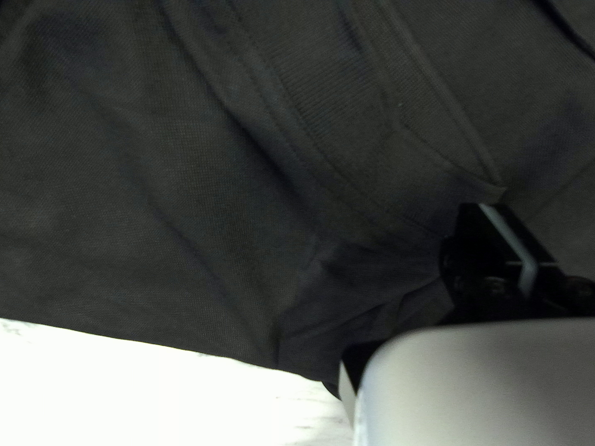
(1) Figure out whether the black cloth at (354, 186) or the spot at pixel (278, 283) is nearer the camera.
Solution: The black cloth at (354, 186)
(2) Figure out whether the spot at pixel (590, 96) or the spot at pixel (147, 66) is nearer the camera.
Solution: The spot at pixel (147, 66)
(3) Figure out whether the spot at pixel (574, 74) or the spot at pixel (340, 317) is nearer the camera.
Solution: The spot at pixel (574, 74)
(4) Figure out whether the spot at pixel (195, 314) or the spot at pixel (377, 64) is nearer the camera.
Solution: The spot at pixel (377, 64)
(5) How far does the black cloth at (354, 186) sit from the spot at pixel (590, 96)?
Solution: 9.1 cm
